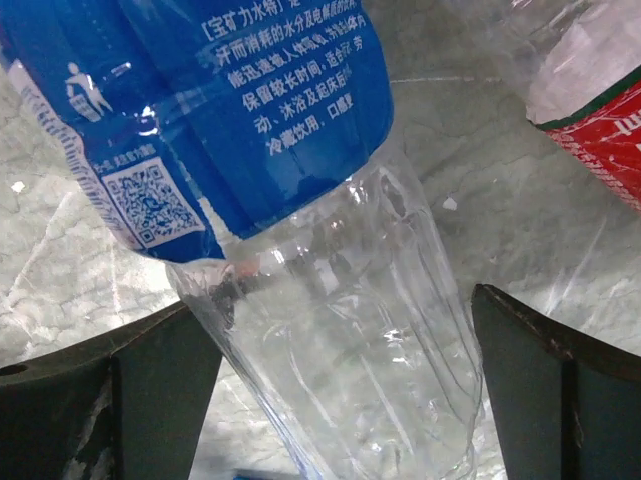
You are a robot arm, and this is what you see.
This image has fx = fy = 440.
Query: What's the z-distance of pixel (398, 186) from the camera (inches)? Round it. Just the number.
Result: 5
Query: Can you measure pixel (392, 310) to pixel (503, 84) (inches)? Round it. Just the number.
Result: 3
Query: How far do you reckon pixel (41, 261) is from pixel (387, 293) (inches)? Round it. Just the number.
Result: 5
